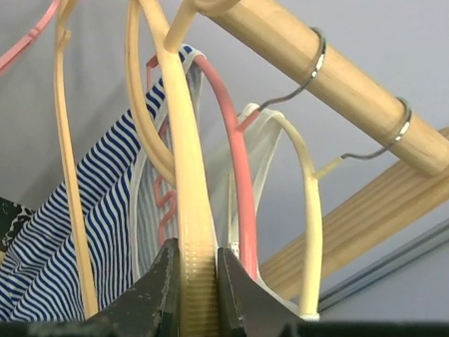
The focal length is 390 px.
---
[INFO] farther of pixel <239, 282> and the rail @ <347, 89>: the rail @ <347, 89>
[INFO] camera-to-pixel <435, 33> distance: 510 mm
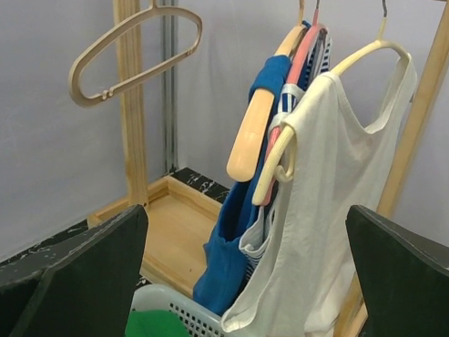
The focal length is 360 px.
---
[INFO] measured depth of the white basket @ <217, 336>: 519 mm
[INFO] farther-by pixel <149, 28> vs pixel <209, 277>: 352 mm
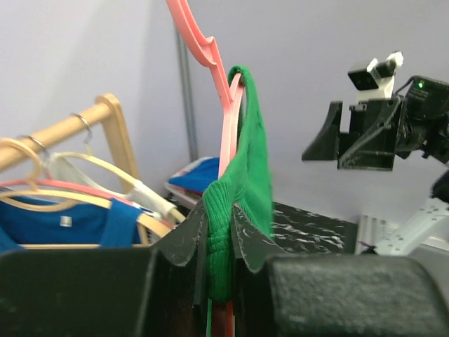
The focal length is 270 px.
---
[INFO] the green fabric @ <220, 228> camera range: 111 mm
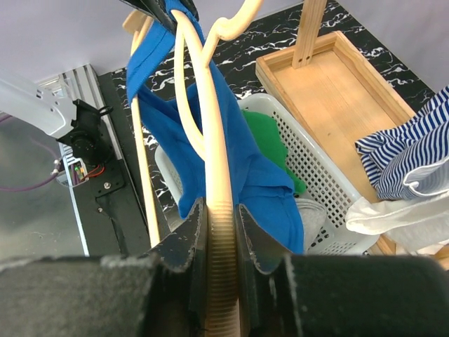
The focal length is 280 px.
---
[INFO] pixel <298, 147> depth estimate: 533 mm
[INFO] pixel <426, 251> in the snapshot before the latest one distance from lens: 886 mm
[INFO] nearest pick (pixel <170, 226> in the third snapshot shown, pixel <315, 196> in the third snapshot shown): pixel <170, 226> in the third snapshot shown
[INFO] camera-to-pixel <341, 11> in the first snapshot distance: 492 mm
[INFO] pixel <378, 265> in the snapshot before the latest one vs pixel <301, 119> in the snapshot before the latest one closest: pixel <378, 265> in the snapshot before the latest one
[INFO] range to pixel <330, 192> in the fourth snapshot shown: 504 mm
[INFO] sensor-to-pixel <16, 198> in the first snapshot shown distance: 679 mm
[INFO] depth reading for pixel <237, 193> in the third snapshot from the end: 422 mm
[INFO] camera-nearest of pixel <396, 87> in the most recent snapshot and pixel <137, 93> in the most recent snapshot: pixel <137, 93> in the most recent snapshot
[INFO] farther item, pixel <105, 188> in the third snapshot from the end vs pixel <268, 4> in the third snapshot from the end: pixel <105, 188> in the third snapshot from the end
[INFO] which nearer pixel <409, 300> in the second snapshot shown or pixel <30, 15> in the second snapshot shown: pixel <409, 300> in the second snapshot shown
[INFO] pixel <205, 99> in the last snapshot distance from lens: 148 mm
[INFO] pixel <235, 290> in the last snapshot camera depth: 109 mm
